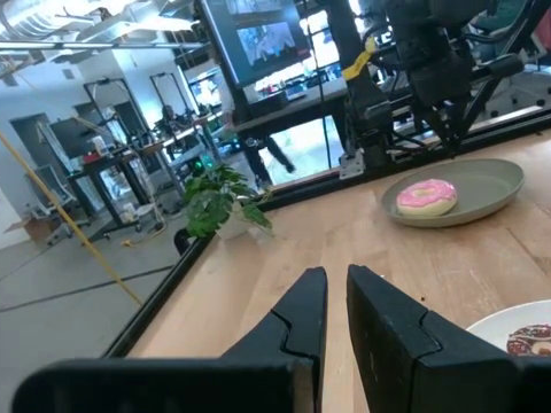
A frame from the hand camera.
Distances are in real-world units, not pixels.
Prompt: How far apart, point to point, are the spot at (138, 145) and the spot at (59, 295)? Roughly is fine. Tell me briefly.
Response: The distance is about 1.6 m.

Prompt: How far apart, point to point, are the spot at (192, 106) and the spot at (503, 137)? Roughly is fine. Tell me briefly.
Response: The distance is about 4.1 m.

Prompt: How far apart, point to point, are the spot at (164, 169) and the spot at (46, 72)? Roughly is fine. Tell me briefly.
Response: The distance is about 1.7 m.

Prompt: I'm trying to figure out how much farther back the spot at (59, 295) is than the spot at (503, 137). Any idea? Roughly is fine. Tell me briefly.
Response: Depth difference is 2.3 m.

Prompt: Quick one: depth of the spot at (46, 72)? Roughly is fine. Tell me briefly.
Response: Depth: 4.1 m.

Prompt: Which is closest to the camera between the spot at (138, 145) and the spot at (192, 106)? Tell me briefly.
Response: Should be the spot at (138, 145).

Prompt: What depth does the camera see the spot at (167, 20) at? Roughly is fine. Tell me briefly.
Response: The depth is 4.2 m.

